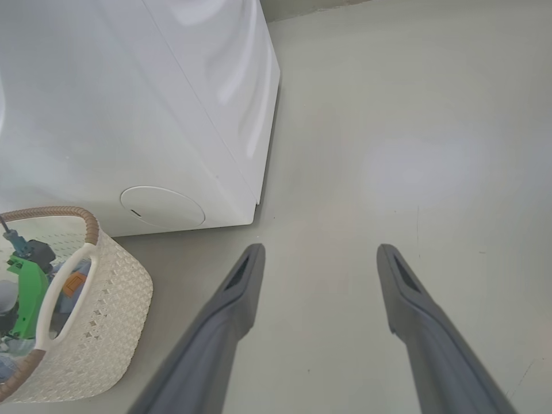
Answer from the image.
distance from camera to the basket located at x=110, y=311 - 34.6 cm
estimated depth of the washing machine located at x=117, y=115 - 27.3 cm
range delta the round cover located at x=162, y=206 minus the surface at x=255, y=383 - 7.7 cm
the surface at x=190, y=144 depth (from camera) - 29.7 cm
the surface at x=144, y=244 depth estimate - 48.2 cm
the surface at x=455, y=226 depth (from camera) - 35.9 cm
